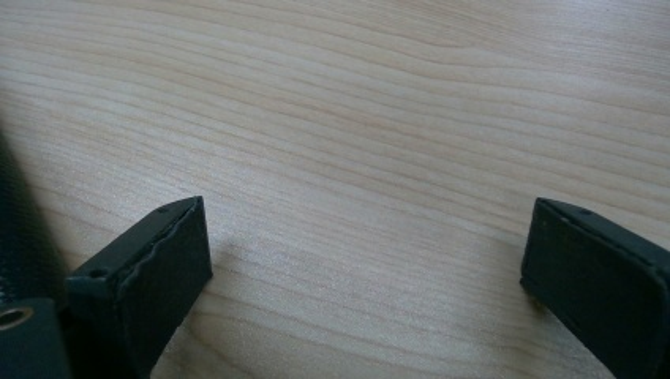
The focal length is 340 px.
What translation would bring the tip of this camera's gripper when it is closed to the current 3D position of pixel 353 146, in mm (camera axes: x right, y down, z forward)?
(-3, -21, 3)

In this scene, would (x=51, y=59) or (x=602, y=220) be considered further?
(x=51, y=59)

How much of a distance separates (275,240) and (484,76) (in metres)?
0.099

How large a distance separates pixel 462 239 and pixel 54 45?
17.4cm

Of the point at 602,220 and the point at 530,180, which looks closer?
the point at 602,220

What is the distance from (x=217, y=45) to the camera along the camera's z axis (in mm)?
140

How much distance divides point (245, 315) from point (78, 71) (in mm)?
118

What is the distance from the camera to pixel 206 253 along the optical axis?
0.087 metres

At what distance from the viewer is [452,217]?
4.08 inches

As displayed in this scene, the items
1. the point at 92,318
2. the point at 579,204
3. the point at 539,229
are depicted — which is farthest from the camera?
the point at 579,204

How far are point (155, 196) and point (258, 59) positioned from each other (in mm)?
66

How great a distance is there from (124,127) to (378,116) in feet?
0.295

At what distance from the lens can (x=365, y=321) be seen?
0.090 m

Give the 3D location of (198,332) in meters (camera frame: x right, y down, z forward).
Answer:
(-0.035, 0.037, 0.089)

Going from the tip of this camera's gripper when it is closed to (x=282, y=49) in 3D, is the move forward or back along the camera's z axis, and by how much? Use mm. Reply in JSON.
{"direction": "forward", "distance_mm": 26}

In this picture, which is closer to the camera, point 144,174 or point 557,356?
point 557,356

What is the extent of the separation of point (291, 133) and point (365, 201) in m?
0.036

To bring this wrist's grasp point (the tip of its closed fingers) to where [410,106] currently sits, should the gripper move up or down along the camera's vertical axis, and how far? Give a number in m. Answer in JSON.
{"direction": "up", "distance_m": 0.036}

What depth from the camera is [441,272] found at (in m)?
0.096

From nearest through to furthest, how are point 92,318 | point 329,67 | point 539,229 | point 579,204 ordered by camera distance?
point 92,318 < point 539,229 < point 579,204 < point 329,67

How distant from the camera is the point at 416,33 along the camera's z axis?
0.464ft

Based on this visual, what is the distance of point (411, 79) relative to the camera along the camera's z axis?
0.426 ft

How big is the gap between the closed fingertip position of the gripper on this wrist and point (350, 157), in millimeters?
18

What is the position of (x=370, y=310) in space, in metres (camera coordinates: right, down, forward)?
(0.010, 0.032, 0.091)

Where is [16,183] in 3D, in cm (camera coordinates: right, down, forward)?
(-10.2, -0.2, 11.0)

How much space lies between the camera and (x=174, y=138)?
11.8cm

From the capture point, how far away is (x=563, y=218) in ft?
0.235
